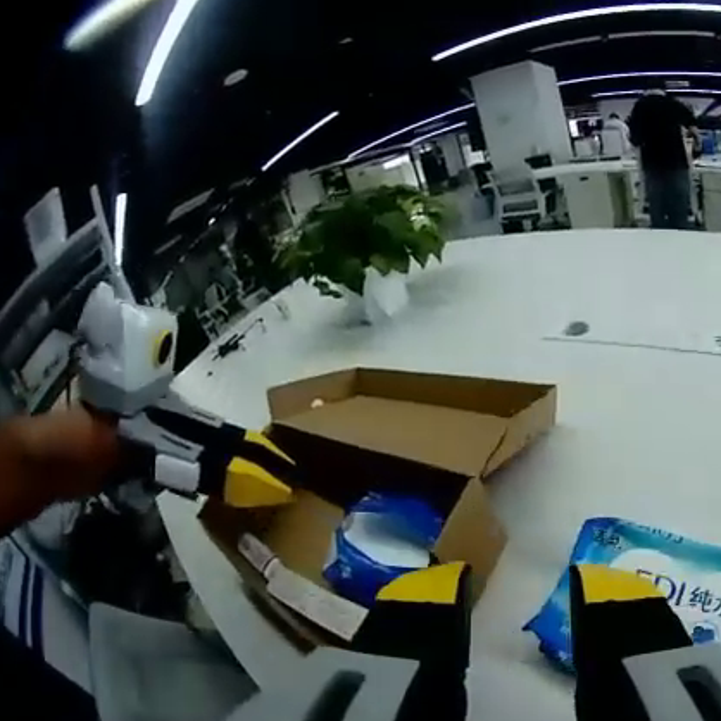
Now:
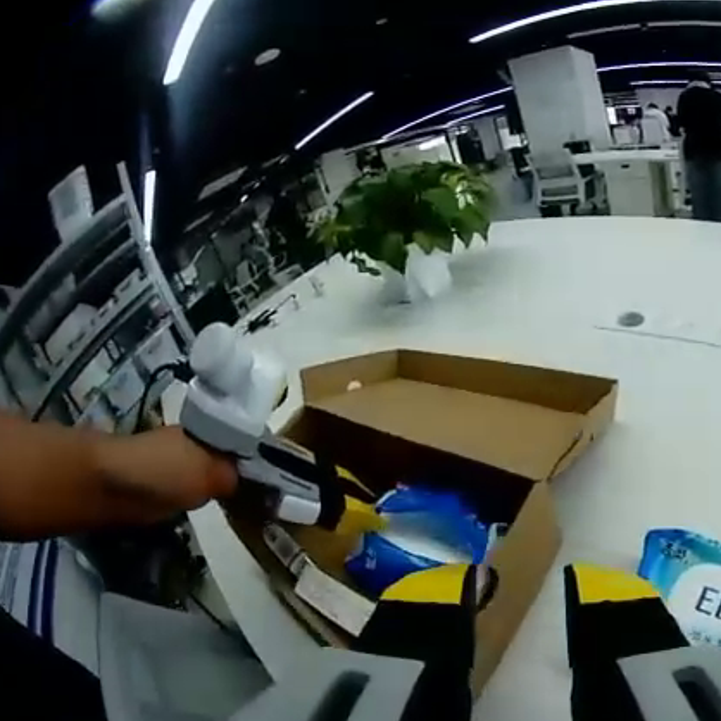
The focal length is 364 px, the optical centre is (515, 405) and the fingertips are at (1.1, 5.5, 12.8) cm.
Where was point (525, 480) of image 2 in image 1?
[462, 477]
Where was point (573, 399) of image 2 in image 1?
[515, 405]
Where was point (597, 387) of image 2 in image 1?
[533, 392]
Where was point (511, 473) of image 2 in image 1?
[452, 472]
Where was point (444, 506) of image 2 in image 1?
[407, 508]
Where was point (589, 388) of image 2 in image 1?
[529, 394]
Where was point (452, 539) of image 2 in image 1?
[415, 538]
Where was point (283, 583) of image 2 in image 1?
[259, 586]
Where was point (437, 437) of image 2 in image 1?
[390, 445]
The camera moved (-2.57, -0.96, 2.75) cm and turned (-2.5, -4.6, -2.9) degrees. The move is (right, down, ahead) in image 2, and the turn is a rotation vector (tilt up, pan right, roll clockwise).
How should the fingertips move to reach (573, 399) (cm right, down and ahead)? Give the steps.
Match in image 1: (515, 405)
Lens distortion: small
With the camera's turn undone = (515, 405) rotated by (2.5, 4.6, 2.9) degrees = (545, 390)
Disparity in x = 545 - 573 = -28 px
Pixels from centre = 545 - 515 = 30 px
Depth = (focal length * move right - pixels from centre * move ahead) / disparity = (364 * (-2.57) - 30 * 2.75) / (-28) = (-935.48 - 82.5) / (-28) = -1017.98 / (-28) = 36.4 cm
Right of the camera = (x - centre x) * depth / focal length = (573 - 515) * 36.4 / 364 = 5.8 cm
Down from the camera = (y - centre y) * depth / focal length = (399 - 405) * 36.4 / 364 = -0.6 cm
From the fingertips = (right, down, depth) - fingertips = (5.8, -0.6, 36.4) - (1.1, 5.5, 12.8) = (4.7, -6.1, 23.6) cm
Between the fingers? no
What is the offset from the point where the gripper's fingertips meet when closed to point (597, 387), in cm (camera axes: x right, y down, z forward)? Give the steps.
Match in image 1: (533, 392)
Lens distortion: too large to triangulate
Estimated depth: about 34.3 cm
Right of the camera: about 7.9 cm
Down from the camera: about -1.8 cm
From the fingertips = (right, down, depth) - fingertips = (7.9, -1.8, 34.3) - (1.1, 5.5, 12.8) = (6.8, -7.3, 21.5) cm
Between the fingers? no
